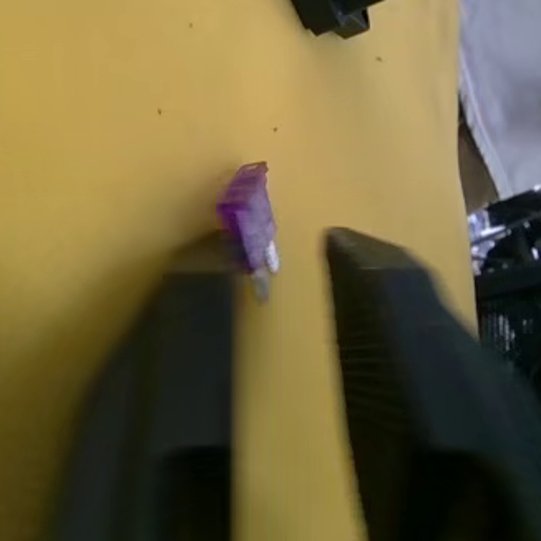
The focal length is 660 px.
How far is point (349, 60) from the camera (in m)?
0.183
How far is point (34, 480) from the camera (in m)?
0.066
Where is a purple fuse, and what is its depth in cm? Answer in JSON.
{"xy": [249, 214], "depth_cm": 9.7}
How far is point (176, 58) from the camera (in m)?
0.107
